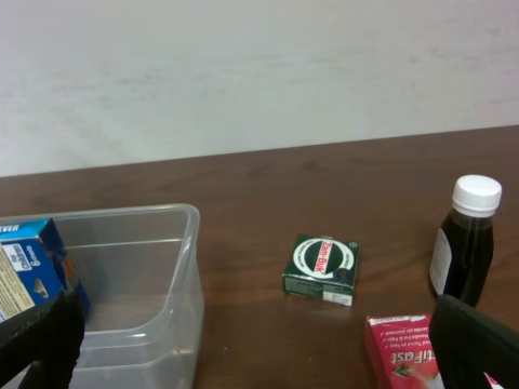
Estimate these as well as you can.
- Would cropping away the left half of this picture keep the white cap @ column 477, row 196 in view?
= yes
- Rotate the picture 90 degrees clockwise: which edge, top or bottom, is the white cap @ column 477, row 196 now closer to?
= bottom
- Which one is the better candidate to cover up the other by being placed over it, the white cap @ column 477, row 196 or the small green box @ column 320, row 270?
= the small green box
